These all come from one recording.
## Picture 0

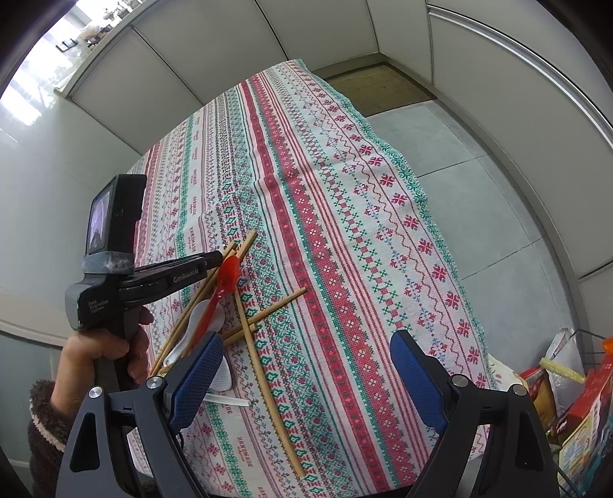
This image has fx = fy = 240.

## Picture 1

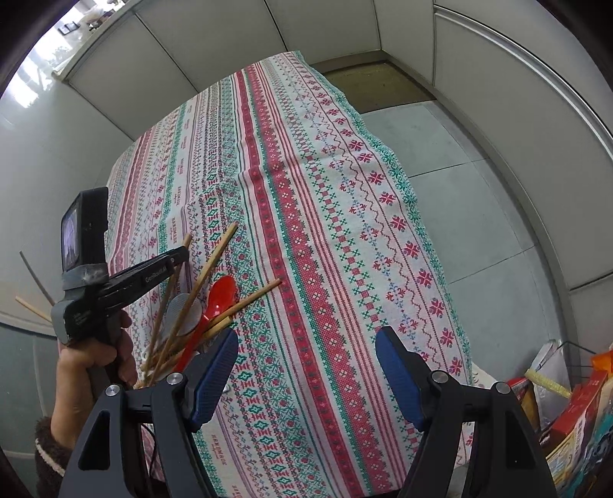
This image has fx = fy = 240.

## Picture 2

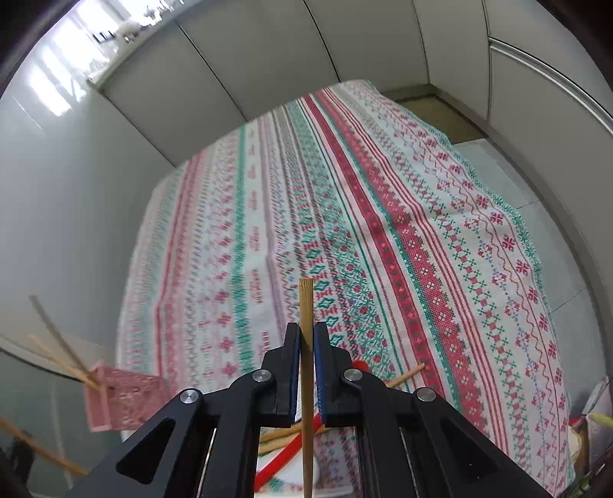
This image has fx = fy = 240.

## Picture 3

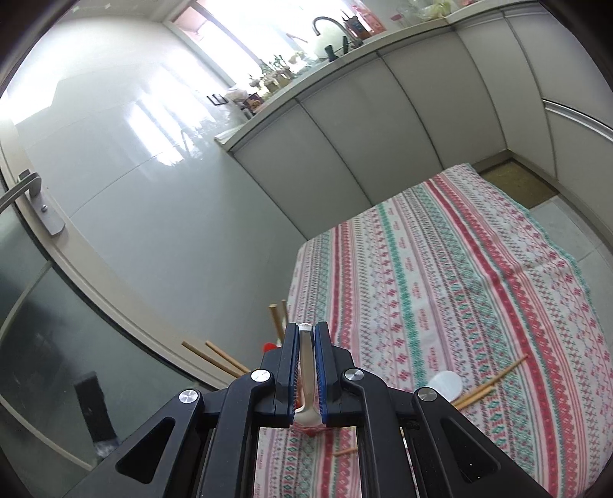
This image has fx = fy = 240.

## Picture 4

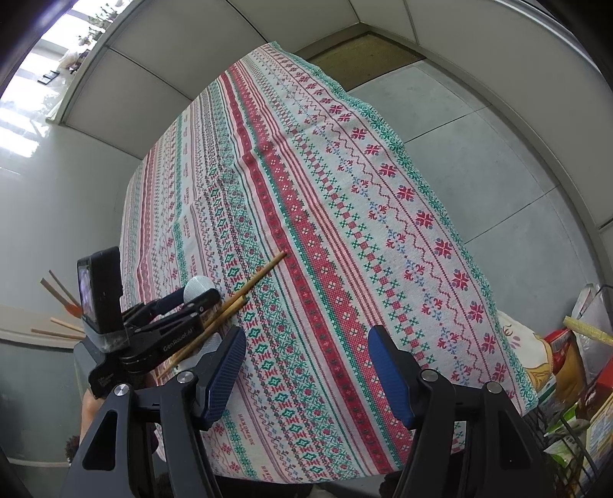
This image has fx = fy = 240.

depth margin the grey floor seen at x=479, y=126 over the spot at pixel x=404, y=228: 24 centimetres
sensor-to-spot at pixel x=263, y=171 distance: 27 centimetres
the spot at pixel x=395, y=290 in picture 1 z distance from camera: 20 centimetres
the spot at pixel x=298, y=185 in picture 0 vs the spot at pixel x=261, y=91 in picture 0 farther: the spot at pixel x=261, y=91 in picture 0
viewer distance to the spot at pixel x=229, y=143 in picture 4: 32 centimetres
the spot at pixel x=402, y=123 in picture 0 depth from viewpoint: 63 centimetres
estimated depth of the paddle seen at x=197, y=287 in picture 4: 27 centimetres
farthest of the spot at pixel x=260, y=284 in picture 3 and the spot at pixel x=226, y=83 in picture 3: the spot at pixel x=226, y=83 in picture 3
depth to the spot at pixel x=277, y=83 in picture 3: 118 centimetres
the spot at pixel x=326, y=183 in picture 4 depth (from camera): 22 centimetres
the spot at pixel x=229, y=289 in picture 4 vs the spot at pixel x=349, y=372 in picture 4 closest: the spot at pixel x=349, y=372 in picture 4
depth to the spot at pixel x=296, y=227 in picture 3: 125 centimetres
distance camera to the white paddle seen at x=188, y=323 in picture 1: 24 centimetres
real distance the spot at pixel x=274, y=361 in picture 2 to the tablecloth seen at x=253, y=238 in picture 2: 22 centimetres
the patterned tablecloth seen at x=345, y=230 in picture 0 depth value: 24 centimetres
